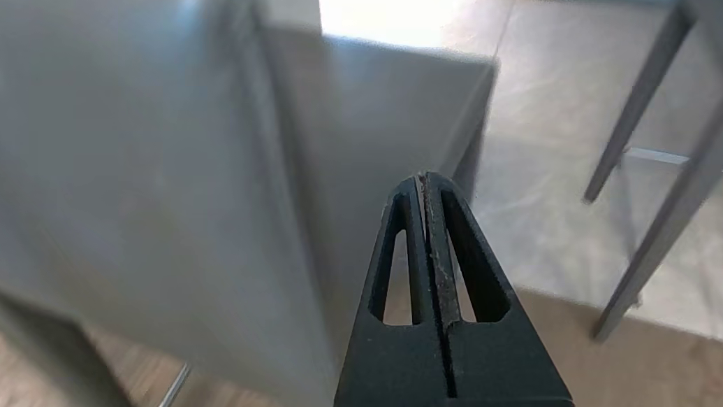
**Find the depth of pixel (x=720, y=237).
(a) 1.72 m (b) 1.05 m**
b

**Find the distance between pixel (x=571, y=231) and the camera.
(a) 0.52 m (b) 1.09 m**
b

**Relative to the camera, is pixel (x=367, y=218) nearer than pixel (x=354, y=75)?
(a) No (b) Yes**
b

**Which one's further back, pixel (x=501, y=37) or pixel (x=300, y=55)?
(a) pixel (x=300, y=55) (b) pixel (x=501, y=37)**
b

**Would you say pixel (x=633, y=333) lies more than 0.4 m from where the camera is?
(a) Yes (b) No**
a

